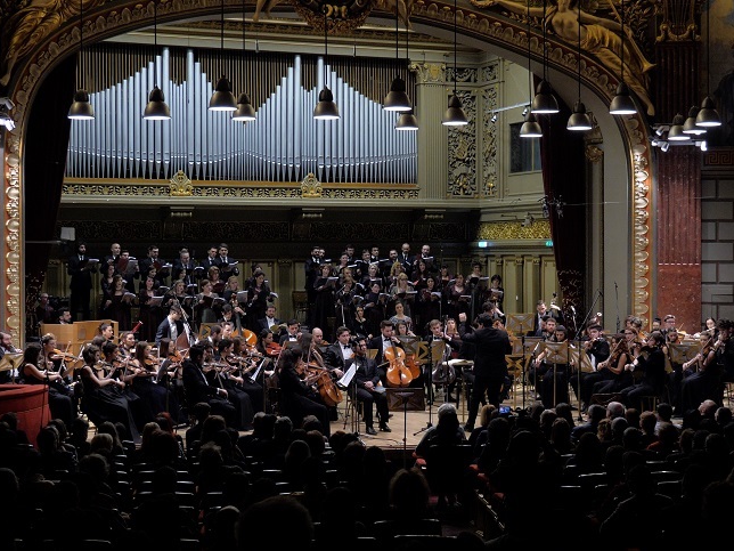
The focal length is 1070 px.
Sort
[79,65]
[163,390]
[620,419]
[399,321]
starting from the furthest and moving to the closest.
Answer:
1. [79,65]
2. [399,321]
3. [163,390]
4. [620,419]

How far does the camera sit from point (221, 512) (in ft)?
18.1

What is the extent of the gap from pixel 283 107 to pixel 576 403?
9132 millimetres

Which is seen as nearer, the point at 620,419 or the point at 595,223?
the point at 620,419

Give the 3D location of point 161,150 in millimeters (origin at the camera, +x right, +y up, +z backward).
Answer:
(-4001, 2439, -20851)

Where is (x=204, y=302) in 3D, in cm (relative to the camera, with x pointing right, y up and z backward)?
(-275, -46, -1817)

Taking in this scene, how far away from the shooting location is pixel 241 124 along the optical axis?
2134 cm

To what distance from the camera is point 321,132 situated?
865 inches

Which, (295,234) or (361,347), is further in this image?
(295,234)

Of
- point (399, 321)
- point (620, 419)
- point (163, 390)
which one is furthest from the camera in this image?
point (399, 321)

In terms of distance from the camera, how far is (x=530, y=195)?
21251mm

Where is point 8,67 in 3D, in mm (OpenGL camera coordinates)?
(-4839, 2801, -14515)

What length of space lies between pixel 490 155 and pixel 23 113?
35.4 feet

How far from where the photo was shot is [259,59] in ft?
71.4

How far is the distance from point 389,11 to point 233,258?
767cm

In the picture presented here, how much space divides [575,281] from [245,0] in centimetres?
758

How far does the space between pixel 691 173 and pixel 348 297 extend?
601cm

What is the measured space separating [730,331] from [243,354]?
21.6 ft

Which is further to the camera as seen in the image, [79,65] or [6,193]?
[79,65]

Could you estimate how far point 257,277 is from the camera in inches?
732

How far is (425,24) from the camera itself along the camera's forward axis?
16.3 metres

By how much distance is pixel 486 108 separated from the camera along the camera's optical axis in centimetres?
2266

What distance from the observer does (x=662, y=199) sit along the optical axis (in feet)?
55.7
